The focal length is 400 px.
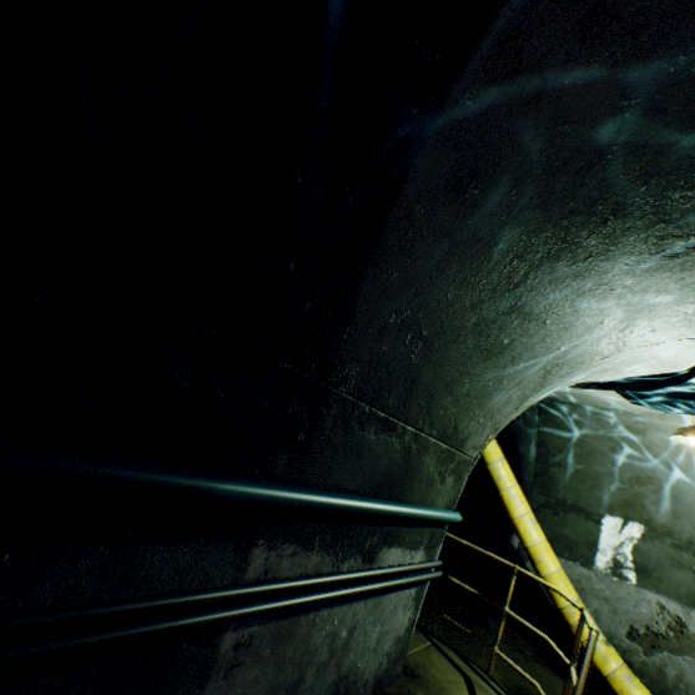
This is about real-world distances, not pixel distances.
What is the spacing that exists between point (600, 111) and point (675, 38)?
0.29 meters

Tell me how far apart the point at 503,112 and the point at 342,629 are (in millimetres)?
3270

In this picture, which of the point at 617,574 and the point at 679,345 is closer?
the point at 679,345

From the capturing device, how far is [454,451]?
3.63m

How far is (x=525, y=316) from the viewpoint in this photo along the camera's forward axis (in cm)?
283

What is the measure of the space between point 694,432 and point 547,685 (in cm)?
502

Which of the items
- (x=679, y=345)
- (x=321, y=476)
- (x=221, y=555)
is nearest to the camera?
(x=221, y=555)

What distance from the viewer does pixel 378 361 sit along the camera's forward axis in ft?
7.70

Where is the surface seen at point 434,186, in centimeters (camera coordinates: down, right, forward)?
(-70, 39, 178)

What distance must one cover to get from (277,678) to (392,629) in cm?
146

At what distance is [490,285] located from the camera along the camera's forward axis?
243 centimetres

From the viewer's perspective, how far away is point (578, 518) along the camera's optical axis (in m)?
7.11

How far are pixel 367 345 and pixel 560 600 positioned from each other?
6.55m

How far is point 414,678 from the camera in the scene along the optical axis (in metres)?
3.82

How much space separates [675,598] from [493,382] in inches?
225

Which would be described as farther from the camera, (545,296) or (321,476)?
(545,296)

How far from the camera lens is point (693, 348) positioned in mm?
3587

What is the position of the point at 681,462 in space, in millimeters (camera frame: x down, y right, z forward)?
(1737, 5045, 5795)

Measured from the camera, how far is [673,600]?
579 centimetres

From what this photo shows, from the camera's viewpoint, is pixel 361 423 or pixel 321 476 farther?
pixel 361 423

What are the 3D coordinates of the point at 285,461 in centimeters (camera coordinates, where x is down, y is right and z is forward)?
(60, -32, 208)

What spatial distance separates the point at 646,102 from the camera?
1648 mm

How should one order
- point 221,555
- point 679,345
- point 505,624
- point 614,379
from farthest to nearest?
point 505,624, point 614,379, point 679,345, point 221,555
